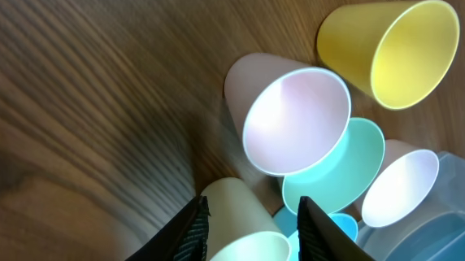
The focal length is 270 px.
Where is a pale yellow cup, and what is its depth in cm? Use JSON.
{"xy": [401, 61], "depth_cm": 22.0}
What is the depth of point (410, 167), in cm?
32.2
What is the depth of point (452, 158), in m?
0.392
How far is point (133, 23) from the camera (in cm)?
18.5
